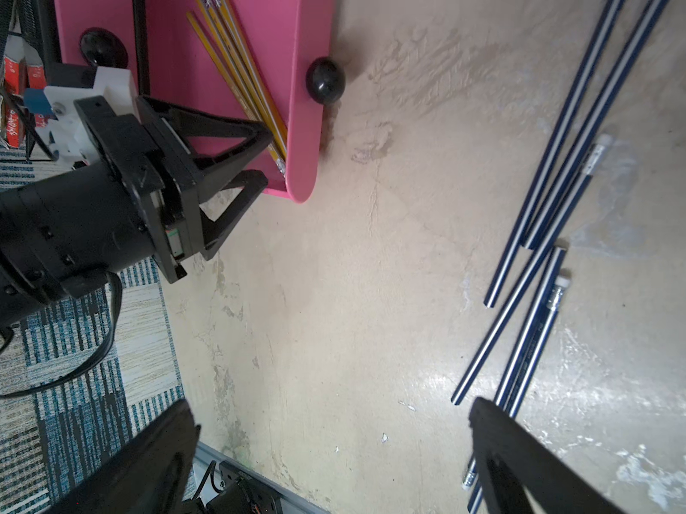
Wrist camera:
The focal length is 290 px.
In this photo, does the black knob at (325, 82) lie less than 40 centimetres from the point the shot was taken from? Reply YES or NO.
YES
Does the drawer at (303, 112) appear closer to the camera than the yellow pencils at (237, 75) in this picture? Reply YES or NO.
YES
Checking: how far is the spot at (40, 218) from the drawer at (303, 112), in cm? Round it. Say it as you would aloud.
seventeen centimetres
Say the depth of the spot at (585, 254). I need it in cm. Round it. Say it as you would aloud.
seventeen centimetres
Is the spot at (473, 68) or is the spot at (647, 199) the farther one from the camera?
the spot at (473, 68)
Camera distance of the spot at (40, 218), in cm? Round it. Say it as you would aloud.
thirteen centimetres
